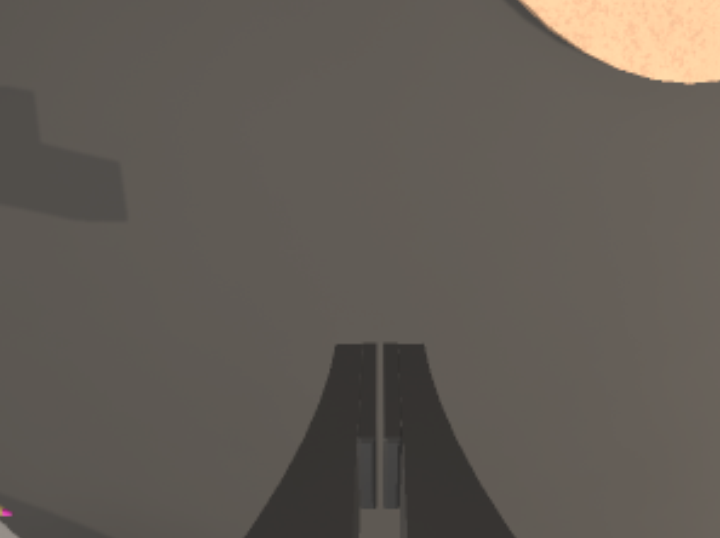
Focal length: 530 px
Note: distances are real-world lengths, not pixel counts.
How far would I have to move to get from pixel column 556, row 316 to pixel column 81, row 49 in a straight line? 13.6 cm
How far would I have to move to get from pixel column 15, row 161 to pixel column 224, row 376 in a straight line? 8.5 cm
How far would I have to move to get from pixel column 343, row 204 to pixel column 636, row 347 in a straight line? 9.1 cm
Tell me how far into the scene pixel column 15, row 161 sits, measured from the camera. 12.1 cm
Guess how far pixel column 224, row 376 is from the lens. 14.8 cm
